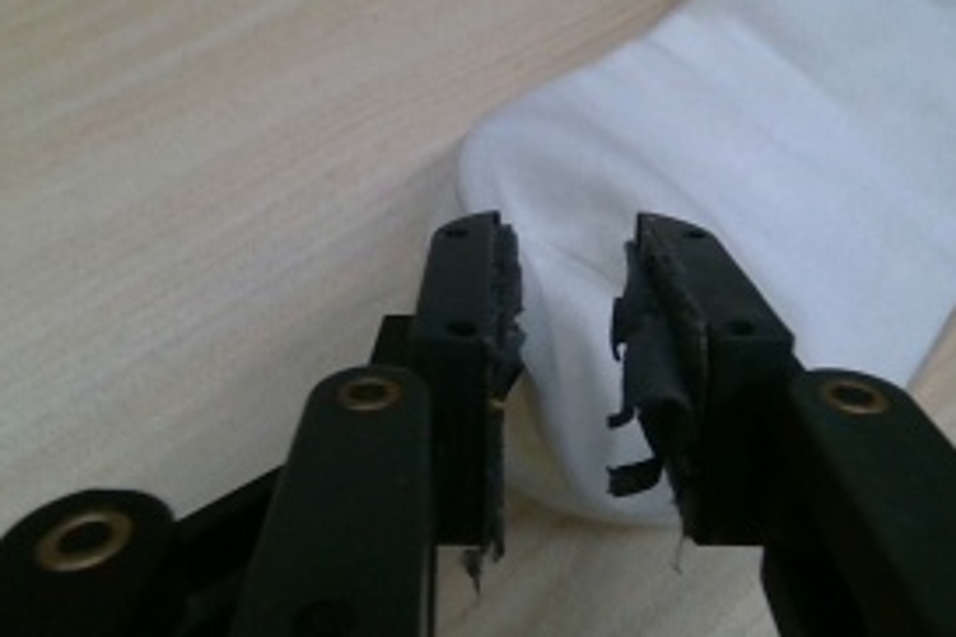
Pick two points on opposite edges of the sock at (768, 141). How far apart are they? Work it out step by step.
True size ≈ 8.6 cm
Opposite edges: (672, 16), (928, 349)
Size in pixels = √((928 - 672)² + (349 - 16)²) = 420 px
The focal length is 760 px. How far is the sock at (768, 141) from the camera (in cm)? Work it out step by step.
Distance from the camera = focal length × true size / size in pixels = 760 × 8.6 / 420 = 15.6 cm
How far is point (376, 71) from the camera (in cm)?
15.2
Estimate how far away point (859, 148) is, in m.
0.163
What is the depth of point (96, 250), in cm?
12.5
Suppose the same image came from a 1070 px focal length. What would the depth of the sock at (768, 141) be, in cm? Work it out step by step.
Distance from the camera = focal length × true size / size in pixels = 1070 × 8.6 / 420 = 21.9 cm
